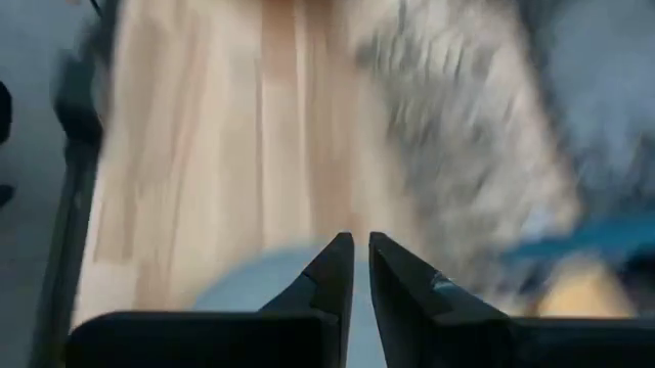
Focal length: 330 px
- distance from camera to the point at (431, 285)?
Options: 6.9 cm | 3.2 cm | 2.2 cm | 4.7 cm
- 6.9 cm
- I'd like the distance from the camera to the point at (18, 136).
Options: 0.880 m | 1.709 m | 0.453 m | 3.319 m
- 0.880 m
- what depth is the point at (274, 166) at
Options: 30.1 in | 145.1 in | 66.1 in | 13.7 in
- 13.7 in
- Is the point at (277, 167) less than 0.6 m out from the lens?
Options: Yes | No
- Yes
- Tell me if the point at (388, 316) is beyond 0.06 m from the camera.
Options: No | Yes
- Yes
